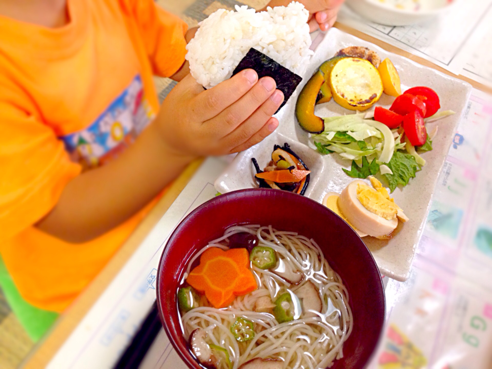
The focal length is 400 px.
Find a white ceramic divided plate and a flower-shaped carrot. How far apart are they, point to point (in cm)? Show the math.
White ceramic divided plate: at (331, 164), depth ≈ 36.3 cm
Flower-shaped carrot: at (223, 275), depth ≈ 24.2 cm
Gap across the image ≈ 11.6 cm
Depth gap = 36.3 − 24.2 = 12.1 cm
Straight-line distance = √(gap across the image² + depth gap²) = √(11.6² + 12.1²) = 16.8 cm
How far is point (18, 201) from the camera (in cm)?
24.5
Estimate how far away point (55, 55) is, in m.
0.245
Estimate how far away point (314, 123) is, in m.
0.365
